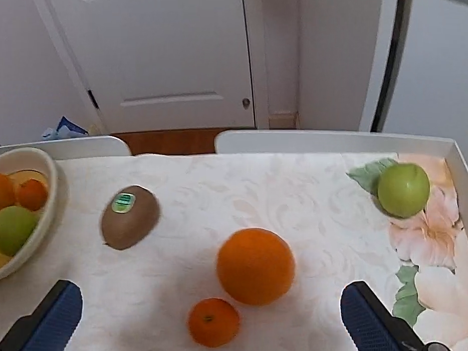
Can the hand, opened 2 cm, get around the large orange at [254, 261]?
Nope
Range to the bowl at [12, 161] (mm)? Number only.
360
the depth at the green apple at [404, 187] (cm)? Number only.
22.7
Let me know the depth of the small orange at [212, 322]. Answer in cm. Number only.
20.5
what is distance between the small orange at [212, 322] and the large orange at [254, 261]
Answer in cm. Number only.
5.3
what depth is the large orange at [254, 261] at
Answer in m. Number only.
0.209
